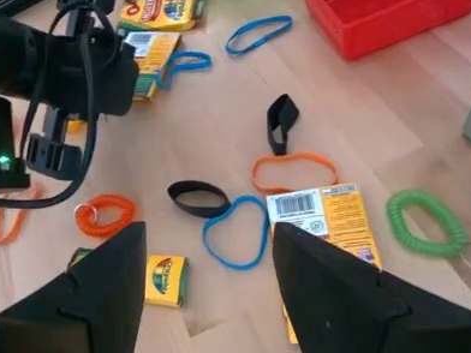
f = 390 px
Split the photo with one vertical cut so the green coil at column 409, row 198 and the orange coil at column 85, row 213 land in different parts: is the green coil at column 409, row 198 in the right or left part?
Right
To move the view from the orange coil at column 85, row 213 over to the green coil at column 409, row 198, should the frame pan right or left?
Right
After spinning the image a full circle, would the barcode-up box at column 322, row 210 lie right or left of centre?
Right
